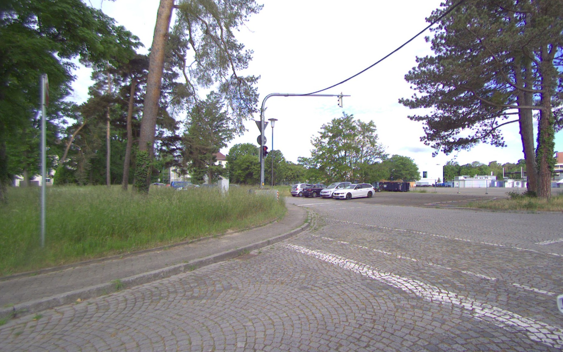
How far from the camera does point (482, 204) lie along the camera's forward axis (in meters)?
16.9

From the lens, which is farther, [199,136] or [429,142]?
[429,142]

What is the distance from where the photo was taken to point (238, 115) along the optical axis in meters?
13.0

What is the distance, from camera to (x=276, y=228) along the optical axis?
9.44 metres

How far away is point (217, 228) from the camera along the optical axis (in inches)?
327

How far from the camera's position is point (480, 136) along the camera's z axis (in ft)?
79.9

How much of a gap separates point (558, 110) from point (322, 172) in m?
23.0

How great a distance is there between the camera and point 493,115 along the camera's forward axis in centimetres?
2710

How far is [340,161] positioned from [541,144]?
2251cm

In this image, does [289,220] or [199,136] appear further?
[199,136]

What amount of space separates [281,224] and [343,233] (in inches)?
87.4

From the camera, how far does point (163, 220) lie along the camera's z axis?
7.45 meters

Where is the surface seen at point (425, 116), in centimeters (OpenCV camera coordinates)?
(990, -396, 2038)

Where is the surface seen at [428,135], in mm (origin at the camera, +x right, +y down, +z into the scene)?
(12157, -3242, 24413)

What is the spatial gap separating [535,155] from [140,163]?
23.4m

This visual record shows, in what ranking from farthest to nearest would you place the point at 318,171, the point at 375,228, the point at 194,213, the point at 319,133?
the point at 319,133
the point at 318,171
the point at 375,228
the point at 194,213

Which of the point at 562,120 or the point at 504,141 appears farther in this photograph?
the point at 504,141

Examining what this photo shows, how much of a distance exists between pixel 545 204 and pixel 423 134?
1053 centimetres

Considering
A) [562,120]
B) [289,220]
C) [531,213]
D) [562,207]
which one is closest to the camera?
[289,220]

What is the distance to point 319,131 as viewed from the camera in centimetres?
4128

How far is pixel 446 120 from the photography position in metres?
22.5

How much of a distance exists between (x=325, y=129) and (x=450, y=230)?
1199 inches

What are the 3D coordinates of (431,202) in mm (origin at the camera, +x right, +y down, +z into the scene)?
(10231, 1720, 20100)
